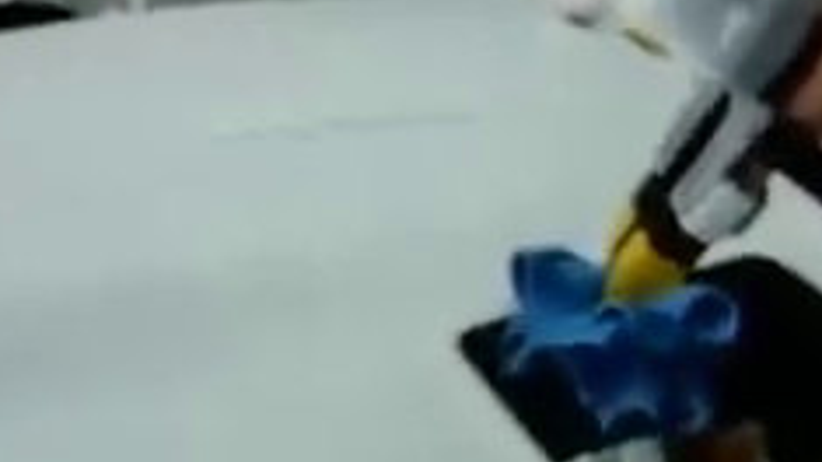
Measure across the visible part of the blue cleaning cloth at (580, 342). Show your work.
Actual size ≈ 10.1 cm
Opposite edges: (509, 323), (712, 378)
Size in pixels = √((712 − 509)² + (378 − 323)²) = 210 px
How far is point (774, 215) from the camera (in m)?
0.500
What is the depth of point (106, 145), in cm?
57.1
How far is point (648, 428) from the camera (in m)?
0.302
